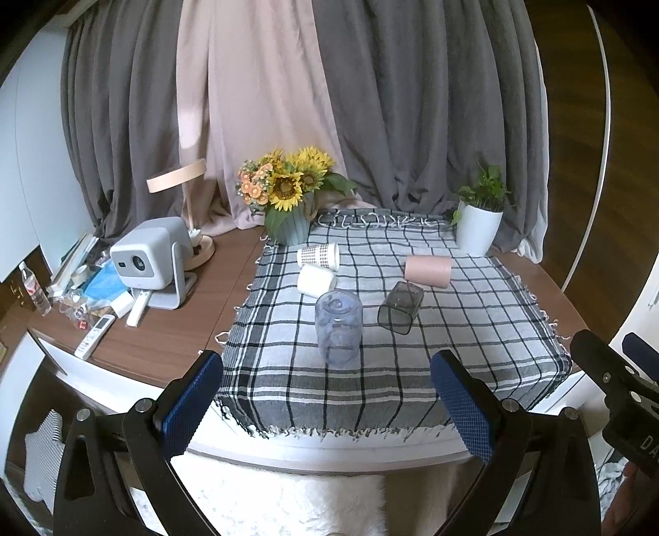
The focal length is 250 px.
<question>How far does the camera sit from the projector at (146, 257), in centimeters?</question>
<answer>41.8 cm</answer>
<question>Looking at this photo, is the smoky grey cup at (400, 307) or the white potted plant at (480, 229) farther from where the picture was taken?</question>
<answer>the white potted plant</answer>
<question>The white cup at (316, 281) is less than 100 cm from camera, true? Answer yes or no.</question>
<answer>yes</answer>
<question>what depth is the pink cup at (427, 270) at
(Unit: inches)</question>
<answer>21.0 in</answer>
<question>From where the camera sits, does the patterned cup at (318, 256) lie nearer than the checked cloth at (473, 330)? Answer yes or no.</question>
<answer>no</answer>
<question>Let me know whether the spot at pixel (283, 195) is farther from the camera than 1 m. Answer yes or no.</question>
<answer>no</answer>
